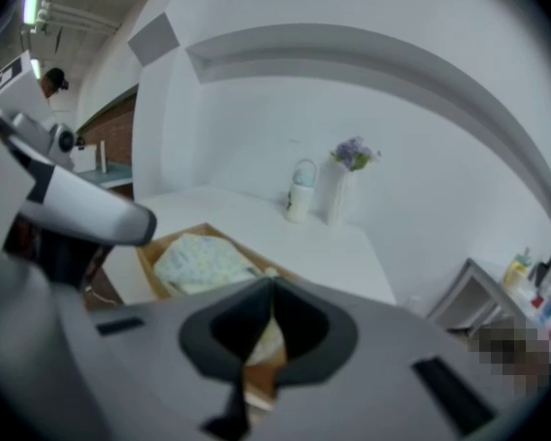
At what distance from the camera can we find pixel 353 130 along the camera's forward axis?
0.467m

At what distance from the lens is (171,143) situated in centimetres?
56.4

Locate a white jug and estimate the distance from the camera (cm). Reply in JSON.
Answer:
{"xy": [300, 196], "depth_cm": 46.3}

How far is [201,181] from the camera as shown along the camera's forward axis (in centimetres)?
75.0

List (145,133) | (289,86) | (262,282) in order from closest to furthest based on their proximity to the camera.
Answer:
(262,282)
(289,86)
(145,133)

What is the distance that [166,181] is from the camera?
0.620 meters

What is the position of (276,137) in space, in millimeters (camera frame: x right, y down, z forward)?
(8, -350, 558)

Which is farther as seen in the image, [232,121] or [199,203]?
[232,121]

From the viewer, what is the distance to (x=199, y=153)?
0.692 metres

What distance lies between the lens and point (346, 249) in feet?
1.327

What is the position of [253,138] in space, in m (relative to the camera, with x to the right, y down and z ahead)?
(-0.096, -0.366, 0.586)

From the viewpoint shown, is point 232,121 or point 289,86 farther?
point 232,121

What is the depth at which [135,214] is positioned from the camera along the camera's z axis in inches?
2.47

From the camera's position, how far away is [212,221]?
1.342 ft

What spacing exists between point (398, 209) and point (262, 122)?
0.692 meters

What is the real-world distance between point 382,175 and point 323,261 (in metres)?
0.440

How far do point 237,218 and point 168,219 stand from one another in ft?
0.678

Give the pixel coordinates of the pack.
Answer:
[206,257]

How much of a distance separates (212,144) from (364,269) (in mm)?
809
